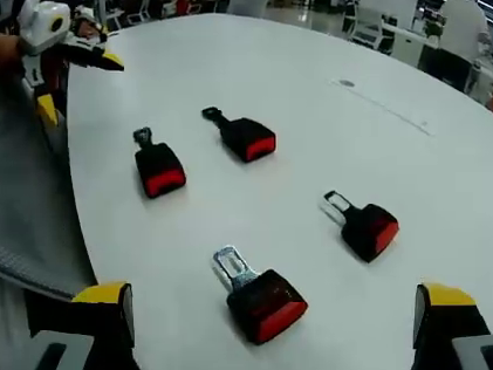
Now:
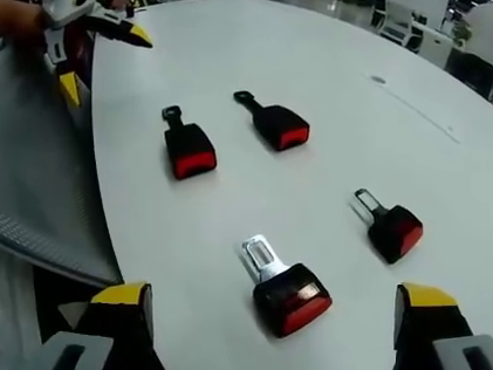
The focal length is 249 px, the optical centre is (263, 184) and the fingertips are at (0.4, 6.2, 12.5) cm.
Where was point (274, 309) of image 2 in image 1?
[249, 317]
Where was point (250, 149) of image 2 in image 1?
[218, 163]
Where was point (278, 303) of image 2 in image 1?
[252, 311]
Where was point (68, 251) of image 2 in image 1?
[54, 276]
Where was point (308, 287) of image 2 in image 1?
[281, 292]
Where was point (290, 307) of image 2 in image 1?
[265, 313]
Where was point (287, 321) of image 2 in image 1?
[262, 328]
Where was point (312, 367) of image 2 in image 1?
out of view
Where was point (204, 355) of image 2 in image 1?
[185, 366]
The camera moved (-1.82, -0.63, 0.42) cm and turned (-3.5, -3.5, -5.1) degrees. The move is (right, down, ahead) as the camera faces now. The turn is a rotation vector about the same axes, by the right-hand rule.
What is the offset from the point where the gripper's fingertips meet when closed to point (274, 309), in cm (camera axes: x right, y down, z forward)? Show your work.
Match in image 1: (249, 317)
Lens distortion: too large to triangulate
Depth by eye ~ 17.2 cm
Right of the camera ~ 0.9 cm
Down from the camera ~ 9.5 cm
Offset = (right, down, depth) - fingertips = (0.9, 9.5, 17.2) - (0.4, 6.2, 12.5) = (0.5, 3.3, 4.7) cm
Between the fingers? no
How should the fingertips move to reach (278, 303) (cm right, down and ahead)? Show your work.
Match in image 1: (252, 311)
Lens distortion: too large to triangulate
Depth by eye ~ 17.3 cm
Right of the camera ~ 1.2 cm
Down from the camera ~ 9.0 cm
Offset = (right, down, depth) - fingertips = (1.2, 9.0, 17.3) - (0.4, 6.2, 12.5) = (0.8, 2.8, 4.8) cm
Between the fingers? no
